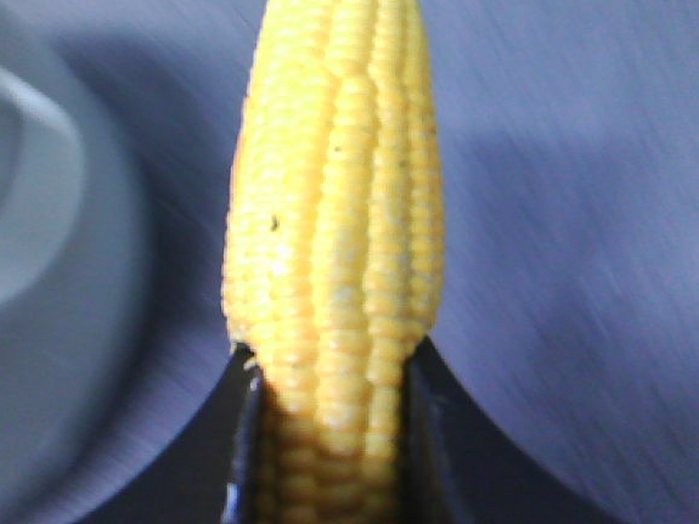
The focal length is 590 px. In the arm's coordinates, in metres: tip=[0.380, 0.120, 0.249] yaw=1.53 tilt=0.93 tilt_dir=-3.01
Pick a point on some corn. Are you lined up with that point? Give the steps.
Corn: at (332, 259)
Spot straight below the gripper: (318, 381)
Gap right in the picture ≈ 0.011 m
Gap up in the picture ≈ 0.007 m
Picture right, in the arm's axes = (cos(yaw), sin(yaw)) = (cos(1.53), sin(1.53)) = (0.041, 0.999)
Picture up, in the arm's axes = (-sin(yaw), cos(yaw)) = (-0.999, 0.041)
Move = gap right × picture right + gap up × picture up = 0.011 × (0.041, 0.999) + 0.007 × (-0.999, 0.041) = (-0.007, 0.011) m
New position = tip + move = (0.380, 0.120) + (-0.007, 0.011) = (0.373, 0.131) m
Distance to move = √((-0.007)² + 0.011²) = 0.013 m
Lined up (within 0.02 m)? 0.013 < 0.02, so yes
